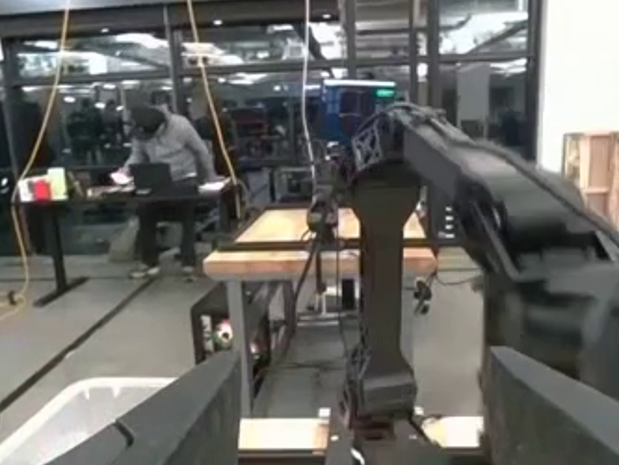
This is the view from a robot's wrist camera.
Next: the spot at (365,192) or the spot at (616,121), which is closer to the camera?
the spot at (365,192)
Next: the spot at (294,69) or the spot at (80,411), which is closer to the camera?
the spot at (80,411)
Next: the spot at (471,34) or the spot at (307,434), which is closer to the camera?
the spot at (307,434)
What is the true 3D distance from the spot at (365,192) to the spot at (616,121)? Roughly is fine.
approx. 4.6 m
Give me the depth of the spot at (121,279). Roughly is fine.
approx. 4.9 m
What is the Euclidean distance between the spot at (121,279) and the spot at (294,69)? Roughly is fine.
approx. 2.2 m
